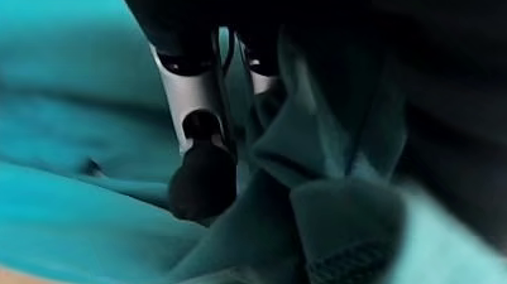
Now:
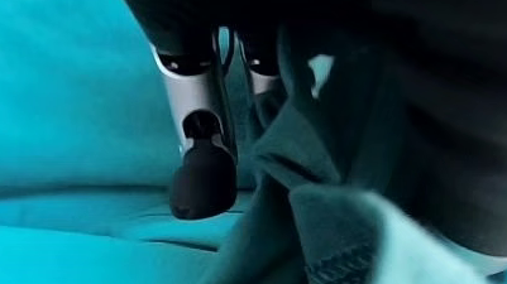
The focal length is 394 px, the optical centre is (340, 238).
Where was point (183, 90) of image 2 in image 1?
moved
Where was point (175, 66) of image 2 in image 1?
on the gripper
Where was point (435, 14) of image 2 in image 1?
on the gripper
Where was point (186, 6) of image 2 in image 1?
on the gripper
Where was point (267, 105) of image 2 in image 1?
on the gripper
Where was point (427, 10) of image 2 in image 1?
on the gripper
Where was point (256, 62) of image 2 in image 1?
on the gripper
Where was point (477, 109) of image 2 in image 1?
on the gripper
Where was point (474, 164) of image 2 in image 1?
on the gripper
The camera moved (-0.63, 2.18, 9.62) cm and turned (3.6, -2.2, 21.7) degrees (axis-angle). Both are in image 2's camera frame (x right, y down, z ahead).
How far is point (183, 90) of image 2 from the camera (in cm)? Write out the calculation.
Match in image 1: it moved, so can't triangulate
Depth ~ 13.6 cm
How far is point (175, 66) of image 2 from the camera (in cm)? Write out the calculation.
Match in image 1: it moves with the camera, so can't triangulate
Depth ~ 13.2 cm
